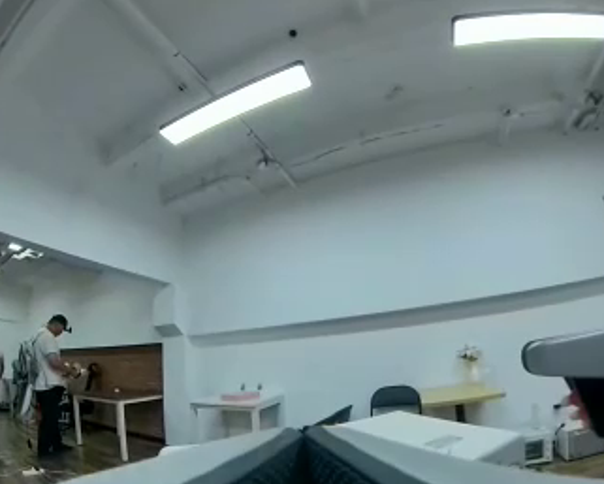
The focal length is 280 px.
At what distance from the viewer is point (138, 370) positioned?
11.140 ft

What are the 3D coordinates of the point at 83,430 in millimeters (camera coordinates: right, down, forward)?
(-3483, 2811, 3170)

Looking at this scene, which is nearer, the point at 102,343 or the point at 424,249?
the point at 424,249

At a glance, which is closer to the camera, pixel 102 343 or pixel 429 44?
pixel 429 44

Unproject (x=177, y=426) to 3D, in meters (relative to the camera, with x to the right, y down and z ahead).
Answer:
(-1.537, 2.196, 2.821)

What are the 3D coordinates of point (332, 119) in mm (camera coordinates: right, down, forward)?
(294, -1224, 2779)

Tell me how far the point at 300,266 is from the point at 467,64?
2507mm

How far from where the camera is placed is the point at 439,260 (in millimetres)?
2521

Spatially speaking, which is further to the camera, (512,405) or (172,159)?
(172,159)

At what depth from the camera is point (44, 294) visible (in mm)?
4585

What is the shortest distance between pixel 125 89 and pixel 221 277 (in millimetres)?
2201

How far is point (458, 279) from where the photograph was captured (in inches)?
94.83

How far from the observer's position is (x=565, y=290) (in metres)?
2.069

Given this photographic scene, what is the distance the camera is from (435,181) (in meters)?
2.761

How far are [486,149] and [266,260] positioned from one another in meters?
2.662

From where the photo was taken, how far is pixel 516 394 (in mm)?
1916

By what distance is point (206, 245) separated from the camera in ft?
11.572

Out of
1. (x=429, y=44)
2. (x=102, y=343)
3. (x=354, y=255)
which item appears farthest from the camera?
(x=102, y=343)

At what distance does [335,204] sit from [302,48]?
5.056 ft

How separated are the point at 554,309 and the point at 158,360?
456.1cm

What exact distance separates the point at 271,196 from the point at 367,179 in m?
1.127

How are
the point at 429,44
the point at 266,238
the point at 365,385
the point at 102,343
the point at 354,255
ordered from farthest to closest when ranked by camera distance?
the point at 102,343, the point at 266,238, the point at 354,255, the point at 365,385, the point at 429,44

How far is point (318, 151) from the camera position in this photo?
2.791m
